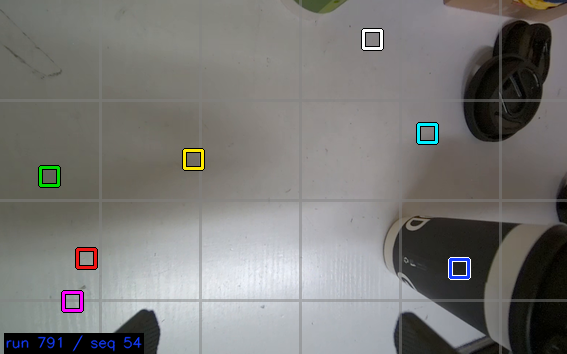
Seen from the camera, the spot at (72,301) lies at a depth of 148 mm.
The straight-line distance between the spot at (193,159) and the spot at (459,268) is 205 mm.
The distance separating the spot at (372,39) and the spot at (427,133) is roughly 109 mm.
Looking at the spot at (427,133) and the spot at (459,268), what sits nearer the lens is the spot at (459,268).
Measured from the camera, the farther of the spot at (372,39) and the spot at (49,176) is the spot at (372,39).
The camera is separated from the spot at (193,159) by 174 mm.
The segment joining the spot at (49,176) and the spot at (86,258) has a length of 51 mm.
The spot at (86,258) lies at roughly 151 mm from the camera.
